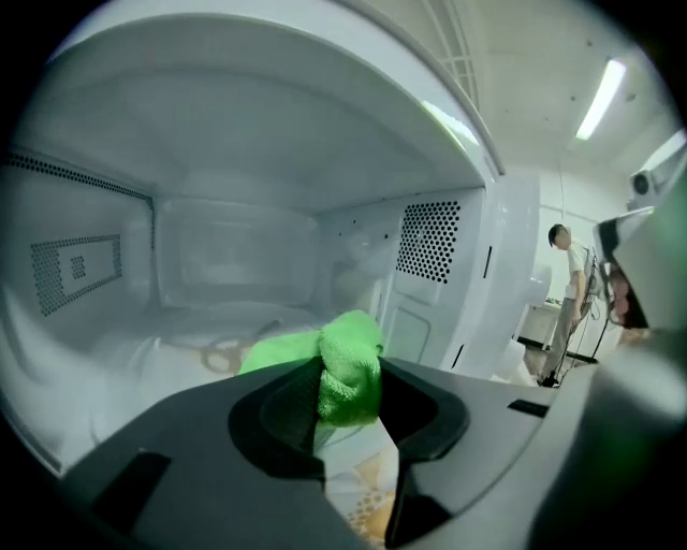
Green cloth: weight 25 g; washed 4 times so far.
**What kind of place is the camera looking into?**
It is looking into the pale interior of what appears to be a microwave, with a bright room visible to the right.

**What distance separates the point at <397, 237> from the camera? Measure in inches.**
About 5.5 inches from the camera.

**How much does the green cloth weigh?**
The green cloth weighs 25 g.

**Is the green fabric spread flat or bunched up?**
It is bunched up where the gripper pinches it.

**Which of these is closer to the viewer: the point at <367, 261> or the point at <319, 211>?**
Going with the point at <367, 261>.

**Depth of the bunched green cloth at pixel <346, 347> from the viewer? Measure in inches.**
Roughly 3.3 inches from the viewpoint.

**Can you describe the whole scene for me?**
A dark gripper holds a green cloth in front of the open, light-coloured cavity of what looks like a microwave, which has perforated vent panels on its walls. To the right, a person in a light top stands in a white room lit by a bright ceiling light.

**closest to cam between the point at <424, 211> and the point at <213, 229>?**
Closer: the point at <424, 211>

